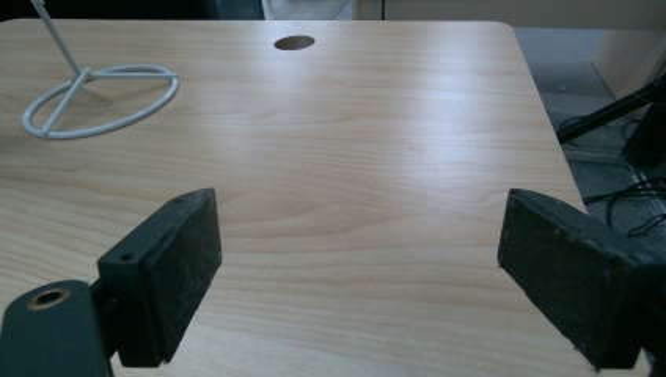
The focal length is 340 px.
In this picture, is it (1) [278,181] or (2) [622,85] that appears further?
(2) [622,85]

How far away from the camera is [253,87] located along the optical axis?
32.5 cm

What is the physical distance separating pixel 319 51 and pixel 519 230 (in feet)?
1.116

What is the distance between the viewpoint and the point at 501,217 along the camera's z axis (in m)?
0.192

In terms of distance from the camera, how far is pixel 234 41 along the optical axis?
425mm

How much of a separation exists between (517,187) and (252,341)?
17.4 centimetres

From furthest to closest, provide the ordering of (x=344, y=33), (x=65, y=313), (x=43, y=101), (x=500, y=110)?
1. (x=344, y=33)
2. (x=43, y=101)
3. (x=500, y=110)
4. (x=65, y=313)

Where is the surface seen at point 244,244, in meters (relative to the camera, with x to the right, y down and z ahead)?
(-0.048, 0.031, 0.188)

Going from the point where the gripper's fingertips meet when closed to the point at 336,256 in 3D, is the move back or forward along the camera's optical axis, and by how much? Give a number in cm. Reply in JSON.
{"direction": "forward", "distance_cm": 6.7}

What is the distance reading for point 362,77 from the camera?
323 mm

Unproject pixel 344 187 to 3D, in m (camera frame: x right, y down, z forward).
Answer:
(0.008, 0.000, 0.217)

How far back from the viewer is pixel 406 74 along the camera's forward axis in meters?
0.324

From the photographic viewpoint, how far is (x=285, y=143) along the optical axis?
25.5cm

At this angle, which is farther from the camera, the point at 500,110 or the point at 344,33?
the point at 344,33

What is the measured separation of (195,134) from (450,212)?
0.658 feet

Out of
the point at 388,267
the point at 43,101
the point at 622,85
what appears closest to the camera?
the point at 388,267

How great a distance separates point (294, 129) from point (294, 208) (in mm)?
84

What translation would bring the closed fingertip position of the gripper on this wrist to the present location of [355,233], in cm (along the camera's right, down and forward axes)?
(0.4, 1.9, 7.8)

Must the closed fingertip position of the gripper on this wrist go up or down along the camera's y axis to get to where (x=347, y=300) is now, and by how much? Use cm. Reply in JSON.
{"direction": "down", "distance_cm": 4.7}

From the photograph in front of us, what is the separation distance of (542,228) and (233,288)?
139mm

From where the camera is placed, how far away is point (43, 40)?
1.591ft

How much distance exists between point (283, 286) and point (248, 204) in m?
0.063

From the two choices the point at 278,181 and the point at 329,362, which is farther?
the point at 278,181

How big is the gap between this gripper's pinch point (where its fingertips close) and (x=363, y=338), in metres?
0.068

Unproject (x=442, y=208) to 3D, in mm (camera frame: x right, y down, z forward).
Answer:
(64, 12, 200)

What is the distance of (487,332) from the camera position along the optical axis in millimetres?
146

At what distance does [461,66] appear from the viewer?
0.329 meters
